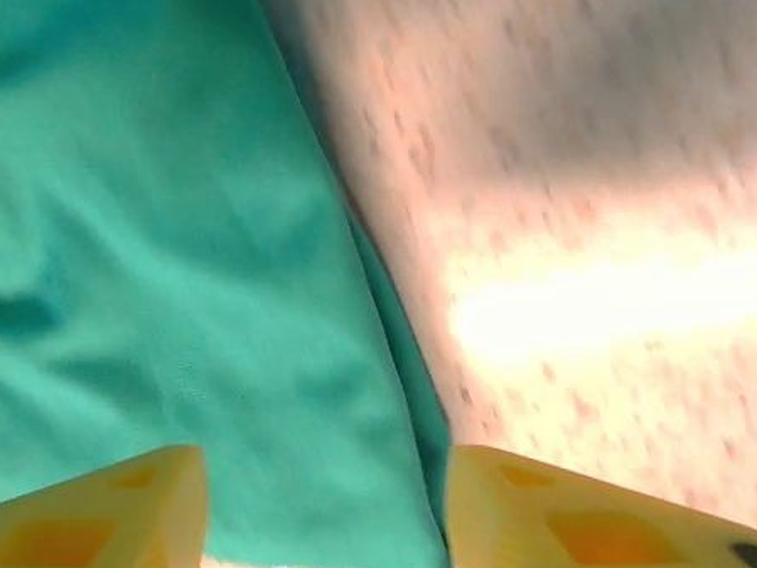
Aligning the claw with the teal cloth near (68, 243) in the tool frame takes 5.4 centimetres left and 0.9 centimetres up.
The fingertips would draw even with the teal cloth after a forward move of 5.5 centimetres.
